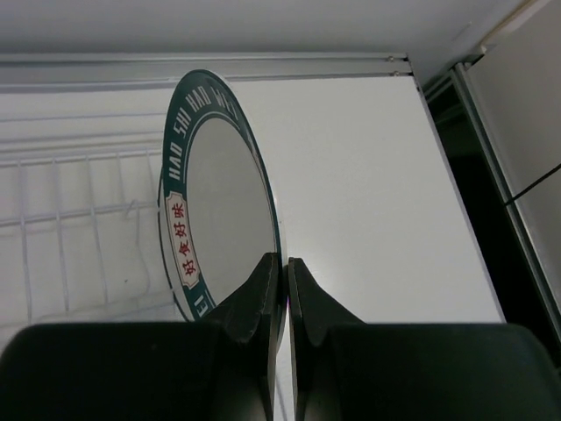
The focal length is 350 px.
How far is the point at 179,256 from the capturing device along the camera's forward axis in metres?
0.251

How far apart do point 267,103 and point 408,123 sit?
0.232 meters

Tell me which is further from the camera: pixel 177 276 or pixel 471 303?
pixel 471 303

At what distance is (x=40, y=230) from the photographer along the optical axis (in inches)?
13.57

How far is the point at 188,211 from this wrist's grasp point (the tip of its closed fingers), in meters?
0.115

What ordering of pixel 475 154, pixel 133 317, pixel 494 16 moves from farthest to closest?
pixel 475 154, pixel 494 16, pixel 133 317

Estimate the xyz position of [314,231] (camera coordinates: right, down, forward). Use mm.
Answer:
(35, 22, 441)

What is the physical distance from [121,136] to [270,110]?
0.192 m

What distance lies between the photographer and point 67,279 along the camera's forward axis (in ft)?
1.118

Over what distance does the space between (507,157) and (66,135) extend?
29.21 inches

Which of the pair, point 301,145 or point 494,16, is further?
point 494,16

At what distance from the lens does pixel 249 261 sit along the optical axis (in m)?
0.182

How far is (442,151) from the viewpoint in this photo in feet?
1.817

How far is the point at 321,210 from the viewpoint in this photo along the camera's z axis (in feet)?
1.488

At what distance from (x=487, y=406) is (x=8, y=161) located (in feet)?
1.477

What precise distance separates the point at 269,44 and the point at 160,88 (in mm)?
183

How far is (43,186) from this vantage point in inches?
14.04

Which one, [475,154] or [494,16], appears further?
[475,154]

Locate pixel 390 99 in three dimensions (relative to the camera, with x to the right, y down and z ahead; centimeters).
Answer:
(16.5, -18.4, 54.8)

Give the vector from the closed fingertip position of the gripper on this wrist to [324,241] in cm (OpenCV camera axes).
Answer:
(5.1, 1.3, 29.3)

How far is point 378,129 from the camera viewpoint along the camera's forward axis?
52.3 cm

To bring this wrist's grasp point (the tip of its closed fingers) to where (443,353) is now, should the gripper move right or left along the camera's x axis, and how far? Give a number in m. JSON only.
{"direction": "right", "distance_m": 0.018}

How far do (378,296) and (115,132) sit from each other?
37.7cm

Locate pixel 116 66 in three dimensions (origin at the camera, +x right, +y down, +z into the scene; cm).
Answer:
(-20.9, -18.2, 41.8)

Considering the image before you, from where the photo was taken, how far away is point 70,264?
0.345m

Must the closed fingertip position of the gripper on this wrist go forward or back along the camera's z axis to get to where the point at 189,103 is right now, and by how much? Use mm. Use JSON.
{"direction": "forward", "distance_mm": 63}

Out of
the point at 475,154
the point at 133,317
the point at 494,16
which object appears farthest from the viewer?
the point at 475,154
